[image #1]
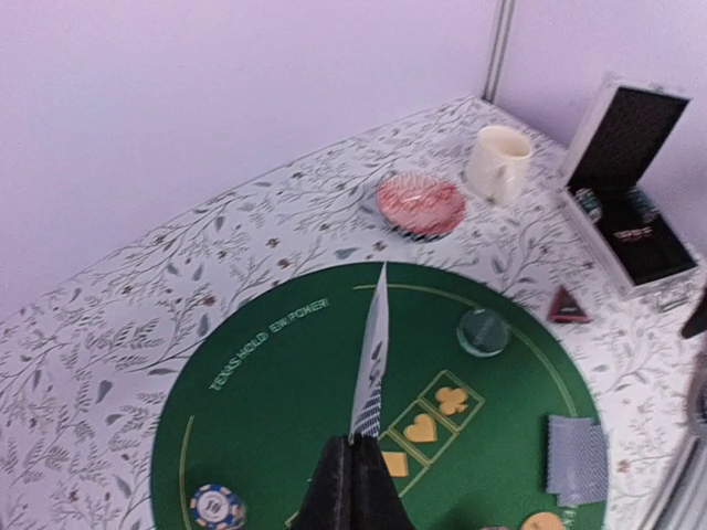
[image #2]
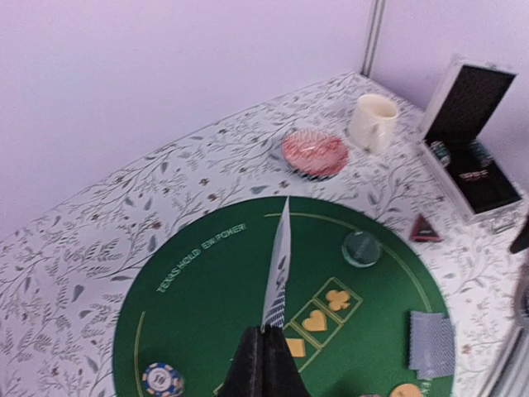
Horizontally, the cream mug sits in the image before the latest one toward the right.
